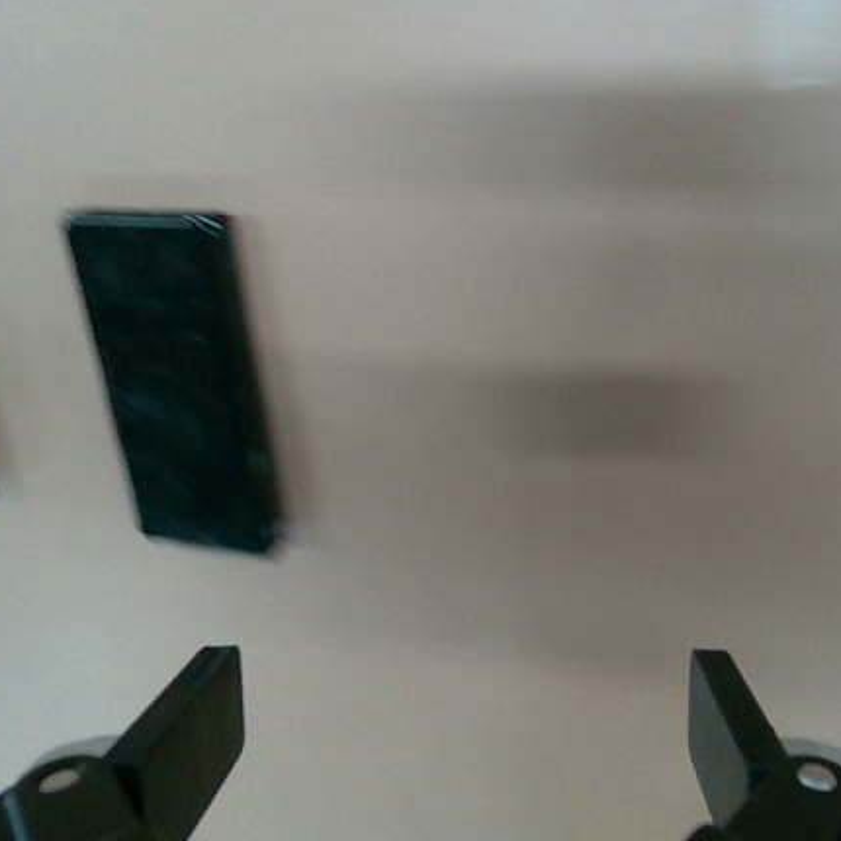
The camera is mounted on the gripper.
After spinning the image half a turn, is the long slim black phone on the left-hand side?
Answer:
no
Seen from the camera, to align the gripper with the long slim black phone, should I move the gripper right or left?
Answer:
left
